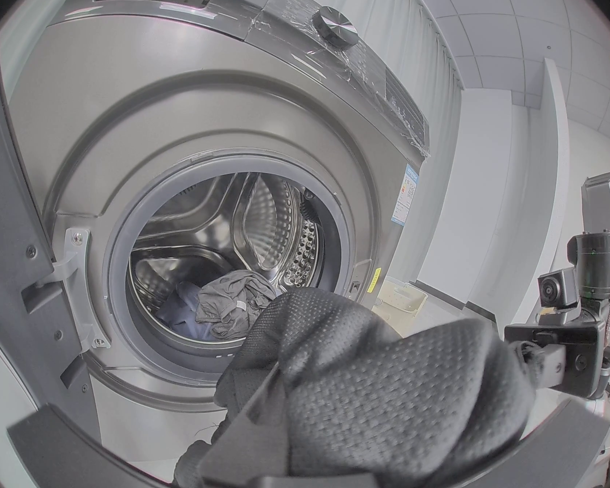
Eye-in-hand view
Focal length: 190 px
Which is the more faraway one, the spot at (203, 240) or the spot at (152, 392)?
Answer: The spot at (203, 240).
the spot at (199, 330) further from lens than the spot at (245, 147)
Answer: Yes.
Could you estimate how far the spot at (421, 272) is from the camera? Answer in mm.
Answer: Around 2203 millimeters.
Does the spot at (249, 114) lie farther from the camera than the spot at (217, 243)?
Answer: No.
